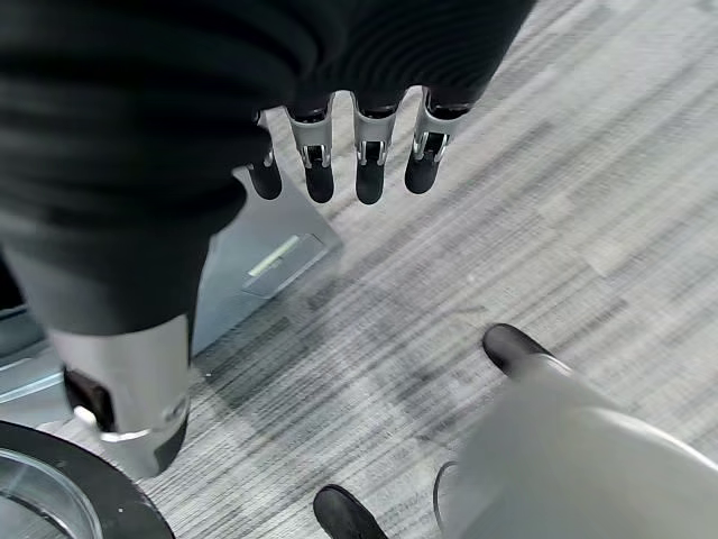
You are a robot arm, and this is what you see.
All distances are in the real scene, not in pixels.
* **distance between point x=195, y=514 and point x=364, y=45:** 0.752 m
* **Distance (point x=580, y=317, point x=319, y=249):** 0.424 m
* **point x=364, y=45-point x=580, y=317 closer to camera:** point x=364, y=45
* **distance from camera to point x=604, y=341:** 0.538 m
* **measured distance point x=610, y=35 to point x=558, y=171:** 0.254 m
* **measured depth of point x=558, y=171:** 0.575 m
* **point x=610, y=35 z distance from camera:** 0.587 m
